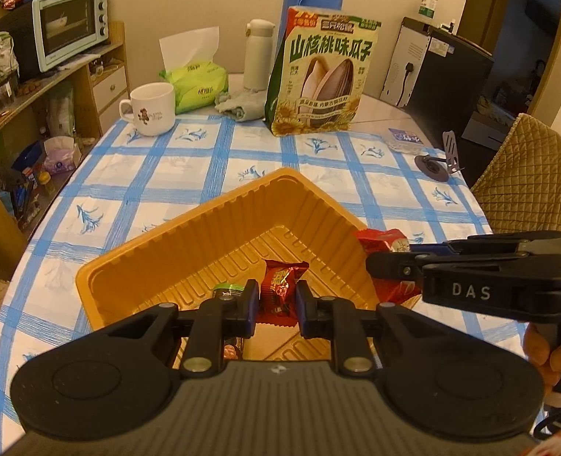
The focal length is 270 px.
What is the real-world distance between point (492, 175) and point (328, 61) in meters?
0.732

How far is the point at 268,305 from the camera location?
0.146 m

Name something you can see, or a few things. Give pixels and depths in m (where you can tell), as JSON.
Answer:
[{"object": "quilted chair", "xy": [530, 177]}, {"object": "oven", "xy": [69, 24]}, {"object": "dark red candy", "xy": [281, 284], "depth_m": 0.149}, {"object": "large sunflower-seed bag", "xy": [320, 71], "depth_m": 0.418}, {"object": "green-wrapped snack", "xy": [229, 289]}, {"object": "white mug", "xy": [152, 110], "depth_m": 0.406}]

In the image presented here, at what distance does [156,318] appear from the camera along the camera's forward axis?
0.082 metres

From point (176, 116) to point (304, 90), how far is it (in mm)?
272

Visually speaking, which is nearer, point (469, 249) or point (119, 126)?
point (469, 249)

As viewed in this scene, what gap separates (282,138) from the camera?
49.6 centimetres

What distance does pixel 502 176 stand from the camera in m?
0.681

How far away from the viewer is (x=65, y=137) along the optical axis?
0.744m

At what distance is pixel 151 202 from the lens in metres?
0.349

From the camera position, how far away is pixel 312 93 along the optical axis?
1.465ft

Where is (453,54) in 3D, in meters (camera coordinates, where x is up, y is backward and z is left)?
(0.582, -0.651, -0.595)

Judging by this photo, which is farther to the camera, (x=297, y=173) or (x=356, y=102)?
(x=356, y=102)

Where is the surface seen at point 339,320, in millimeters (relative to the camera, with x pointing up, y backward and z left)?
(-31, -85, -19)

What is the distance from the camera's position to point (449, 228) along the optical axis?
400mm

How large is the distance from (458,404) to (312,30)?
0.462 metres

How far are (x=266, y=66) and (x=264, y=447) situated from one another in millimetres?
701

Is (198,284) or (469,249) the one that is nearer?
(469,249)
